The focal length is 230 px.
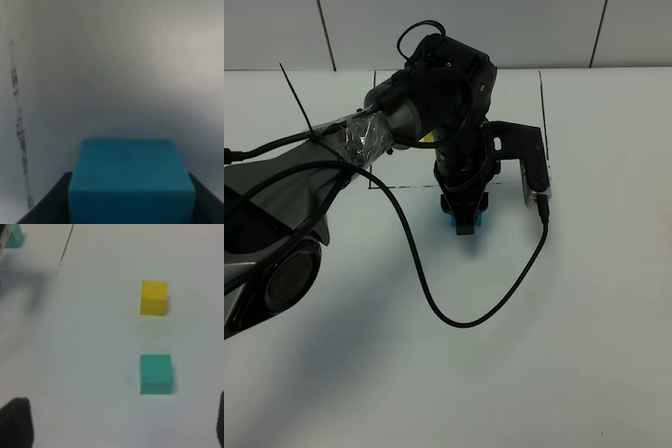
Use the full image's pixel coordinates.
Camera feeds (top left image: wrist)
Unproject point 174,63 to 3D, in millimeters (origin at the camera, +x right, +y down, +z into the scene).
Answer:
(27, -21, 98)

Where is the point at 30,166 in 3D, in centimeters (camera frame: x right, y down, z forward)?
(-4.1, 2.8, 12.1)

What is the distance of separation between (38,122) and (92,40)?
0.152ft

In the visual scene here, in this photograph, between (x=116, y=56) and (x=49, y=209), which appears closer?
(x=49, y=209)

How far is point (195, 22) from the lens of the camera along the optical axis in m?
0.091

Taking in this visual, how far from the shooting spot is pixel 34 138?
11.4 centimetres

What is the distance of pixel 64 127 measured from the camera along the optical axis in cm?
11.2

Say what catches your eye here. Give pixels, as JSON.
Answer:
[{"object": "blue block", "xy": [130, 180]}]

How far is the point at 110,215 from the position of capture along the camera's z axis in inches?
3.06

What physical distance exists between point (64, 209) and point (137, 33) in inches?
2.81

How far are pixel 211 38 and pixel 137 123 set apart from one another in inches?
1.91

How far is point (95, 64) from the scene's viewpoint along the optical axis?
9.9 centimetres

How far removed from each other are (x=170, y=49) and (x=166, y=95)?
0.067 ft

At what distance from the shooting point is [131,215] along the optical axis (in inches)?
3.05

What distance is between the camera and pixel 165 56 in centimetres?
9.7

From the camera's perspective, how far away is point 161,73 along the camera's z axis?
3.92 inches

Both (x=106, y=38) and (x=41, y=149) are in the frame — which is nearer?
(x=106, y=38)

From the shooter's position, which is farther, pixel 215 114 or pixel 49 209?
pixel 215 114
